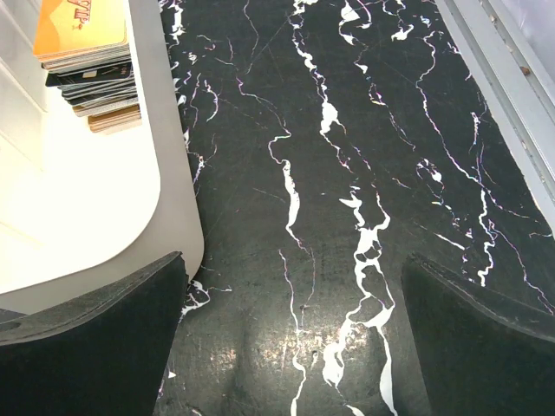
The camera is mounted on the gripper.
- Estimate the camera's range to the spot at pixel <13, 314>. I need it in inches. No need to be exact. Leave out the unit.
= 9
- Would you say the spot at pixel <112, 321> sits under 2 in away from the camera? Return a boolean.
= false
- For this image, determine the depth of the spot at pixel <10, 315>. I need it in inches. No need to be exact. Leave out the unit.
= 9
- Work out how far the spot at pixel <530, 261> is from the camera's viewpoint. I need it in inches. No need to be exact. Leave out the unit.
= 8
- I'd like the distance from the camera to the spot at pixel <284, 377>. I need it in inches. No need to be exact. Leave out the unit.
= 8
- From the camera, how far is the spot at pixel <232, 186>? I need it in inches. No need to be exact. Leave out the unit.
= 10
